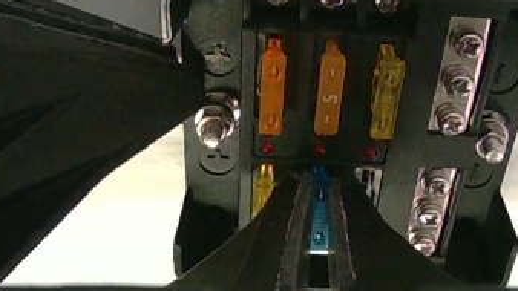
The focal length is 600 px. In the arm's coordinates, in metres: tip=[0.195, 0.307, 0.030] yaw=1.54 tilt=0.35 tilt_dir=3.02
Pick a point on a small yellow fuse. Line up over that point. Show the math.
Small yellow fuse: at (390, 74)
Where the gripper would land: (307, 185)
Gap right in the image ≈ 0.018 m
Gap up in the image ≈ 0.031 m
Image right, in the arm's axes = (cos(yaw), sin(yaw)) = (cos(1.54), sin(1.54)) = (0.031, 1.000)
Image up, in the arm's axes = (-sin(yaw), cos(yaw)) = (-1.000, 0.031)
Move = gap right · image right + gap up · image up = 0.018 · (0.031, 1.000) + 0.031 · (-1.000, 0.031) = (-0.030, 0.019) m
Goal = tip + move = (0.195, 0.307) + (-0.030, 0.019) = (0.165, 0.326) m
Distance to move = √((-0.030)² + 0.019²) = 0.036 m
Lined up already (within 0.02 m)? 0.036 ≥ 0.02, so no
